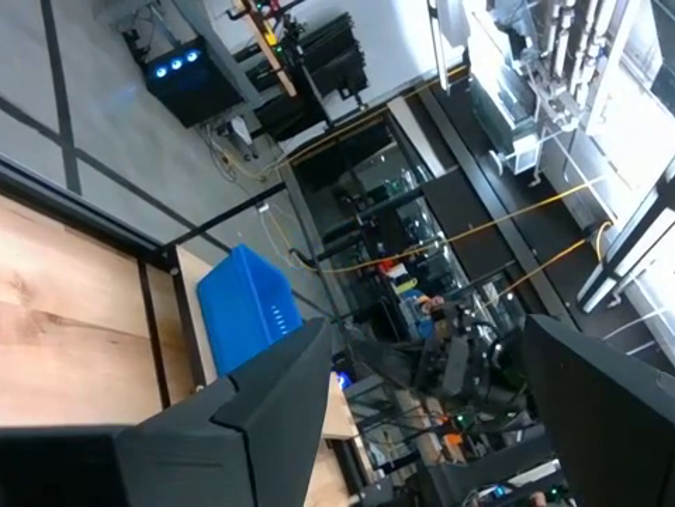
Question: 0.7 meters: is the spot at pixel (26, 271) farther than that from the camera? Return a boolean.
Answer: false

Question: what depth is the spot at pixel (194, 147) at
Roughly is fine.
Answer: 3.7 meters

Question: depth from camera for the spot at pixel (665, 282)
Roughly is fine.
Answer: 3.7 meters

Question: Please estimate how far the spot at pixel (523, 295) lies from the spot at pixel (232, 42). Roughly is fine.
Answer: 3.4 meters

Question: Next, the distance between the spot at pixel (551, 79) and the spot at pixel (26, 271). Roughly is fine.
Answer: 4.5 meters

